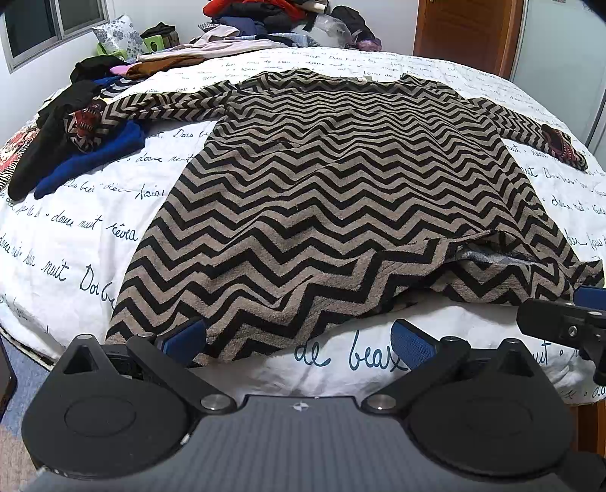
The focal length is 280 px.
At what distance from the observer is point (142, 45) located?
5.478 feet

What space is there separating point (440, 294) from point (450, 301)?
0.039 feet

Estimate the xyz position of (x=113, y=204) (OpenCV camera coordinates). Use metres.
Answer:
(-0.215, -0.057, 0.270)

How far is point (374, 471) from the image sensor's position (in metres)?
0.039

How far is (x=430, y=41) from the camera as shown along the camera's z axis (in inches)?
69.93

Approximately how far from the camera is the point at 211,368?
0.161 m

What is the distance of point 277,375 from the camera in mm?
158

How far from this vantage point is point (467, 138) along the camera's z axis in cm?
33.0

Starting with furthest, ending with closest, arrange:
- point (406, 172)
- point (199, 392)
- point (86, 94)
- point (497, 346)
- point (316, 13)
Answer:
1. point (316, 13)
2. point (86, 94)
3. point (406, 172)
4. point (497, 346)
5. point (199, 392)

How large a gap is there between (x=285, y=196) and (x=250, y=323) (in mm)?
123

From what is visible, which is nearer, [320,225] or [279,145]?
[320,225]

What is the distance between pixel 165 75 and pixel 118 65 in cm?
63.3

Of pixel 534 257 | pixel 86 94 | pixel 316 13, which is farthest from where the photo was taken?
pixel 316 13

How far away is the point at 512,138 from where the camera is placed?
35.4 cm

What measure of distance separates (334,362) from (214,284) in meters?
0.094

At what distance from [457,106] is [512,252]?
332 mm

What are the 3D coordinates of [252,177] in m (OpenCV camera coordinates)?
(-0.048, -0.079, 0.281)

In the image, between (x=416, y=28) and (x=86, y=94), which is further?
(x=416, y=28)

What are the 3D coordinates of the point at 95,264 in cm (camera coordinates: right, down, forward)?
(-19.3, 1.0, 21.5)

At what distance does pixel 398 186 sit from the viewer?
10.24 inches

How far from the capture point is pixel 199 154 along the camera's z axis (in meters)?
0.284

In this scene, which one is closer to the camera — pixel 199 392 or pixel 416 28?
pixel 199 392

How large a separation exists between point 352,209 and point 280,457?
0.221 meters
